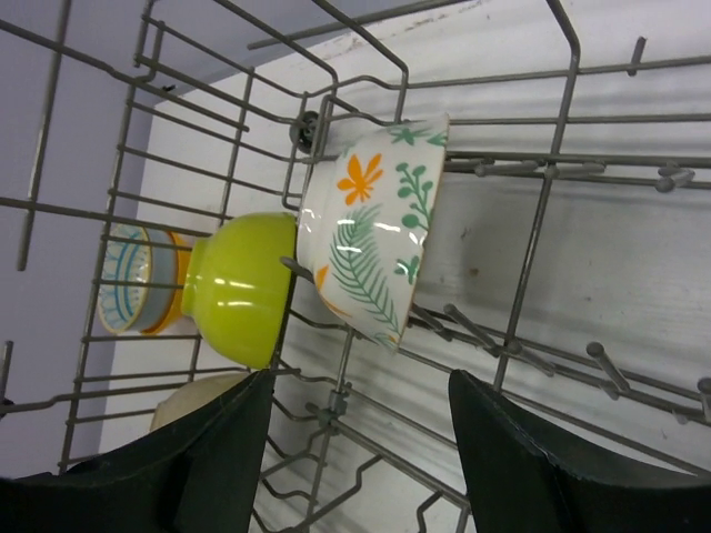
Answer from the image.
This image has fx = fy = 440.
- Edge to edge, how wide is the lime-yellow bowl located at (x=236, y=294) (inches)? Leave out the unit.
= 2.5
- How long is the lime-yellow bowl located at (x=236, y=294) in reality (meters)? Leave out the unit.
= 0.093
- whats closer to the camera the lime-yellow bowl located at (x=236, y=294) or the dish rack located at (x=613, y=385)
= dish rack
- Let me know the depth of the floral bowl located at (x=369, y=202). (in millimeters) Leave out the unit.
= 166
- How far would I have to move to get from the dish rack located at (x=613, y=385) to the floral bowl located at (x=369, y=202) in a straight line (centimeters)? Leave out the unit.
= 14.0
